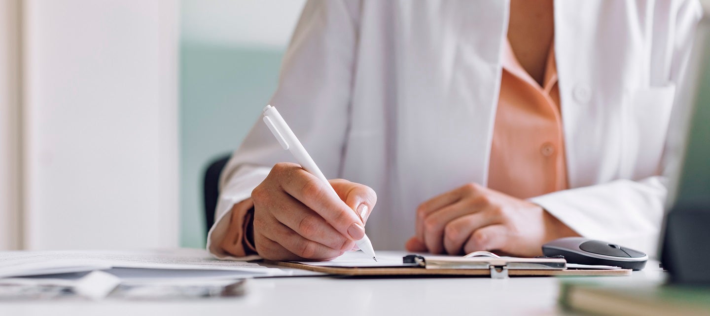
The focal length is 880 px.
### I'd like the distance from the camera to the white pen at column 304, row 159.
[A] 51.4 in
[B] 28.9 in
B

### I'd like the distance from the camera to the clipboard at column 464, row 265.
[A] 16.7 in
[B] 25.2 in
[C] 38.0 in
B

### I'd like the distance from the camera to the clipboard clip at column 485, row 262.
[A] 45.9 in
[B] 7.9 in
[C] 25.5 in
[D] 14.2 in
C

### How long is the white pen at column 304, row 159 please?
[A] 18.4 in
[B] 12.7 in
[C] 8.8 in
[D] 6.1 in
D

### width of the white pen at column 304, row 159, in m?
0.011 m

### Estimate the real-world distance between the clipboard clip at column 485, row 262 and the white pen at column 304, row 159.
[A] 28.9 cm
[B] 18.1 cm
B

